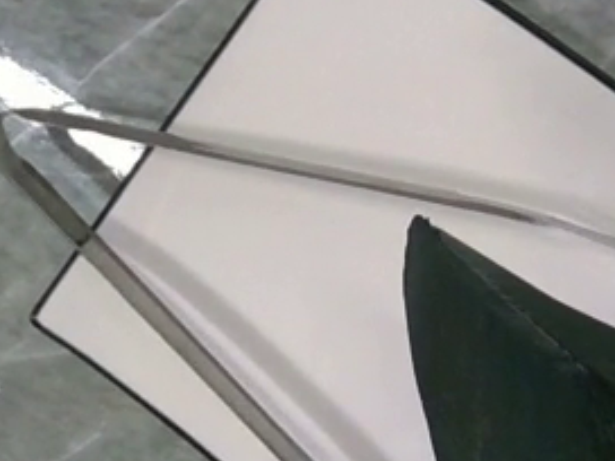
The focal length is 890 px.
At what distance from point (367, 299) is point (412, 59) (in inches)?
3.74

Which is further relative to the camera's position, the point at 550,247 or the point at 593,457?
the point at 550,247

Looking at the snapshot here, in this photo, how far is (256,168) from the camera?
1.160 feet

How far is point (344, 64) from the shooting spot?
1.110 ft

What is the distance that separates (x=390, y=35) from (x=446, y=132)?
0.138ft

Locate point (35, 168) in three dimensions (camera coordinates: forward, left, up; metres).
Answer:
(0.383, 0.121, 0.027)

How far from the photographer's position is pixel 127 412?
401mm

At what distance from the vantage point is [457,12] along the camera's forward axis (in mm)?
328

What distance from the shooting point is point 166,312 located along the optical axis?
1.198 feet

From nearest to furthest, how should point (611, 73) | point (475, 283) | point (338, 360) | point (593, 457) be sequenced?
point (593, 457) < point (475, 283) < point (611, 73) < point (338, 360)

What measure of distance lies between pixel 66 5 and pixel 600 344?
1.055 ft

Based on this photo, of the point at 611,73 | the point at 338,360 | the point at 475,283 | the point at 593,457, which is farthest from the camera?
the point at 338,360

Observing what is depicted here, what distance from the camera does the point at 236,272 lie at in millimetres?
363

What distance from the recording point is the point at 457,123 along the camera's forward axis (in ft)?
1.109

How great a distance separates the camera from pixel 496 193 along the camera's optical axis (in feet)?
1.121

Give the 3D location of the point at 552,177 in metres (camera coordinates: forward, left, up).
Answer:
(0.336, -0.088, 0.020)

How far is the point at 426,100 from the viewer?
1.108 ft

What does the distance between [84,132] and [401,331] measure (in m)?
0.157

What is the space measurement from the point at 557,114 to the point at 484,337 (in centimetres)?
23.8

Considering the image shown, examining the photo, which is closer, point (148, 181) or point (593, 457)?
point (593, 457)

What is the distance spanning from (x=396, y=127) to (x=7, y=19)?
17.7 centimetres

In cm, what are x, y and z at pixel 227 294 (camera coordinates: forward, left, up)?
(36.6, 3.3, -2.6)
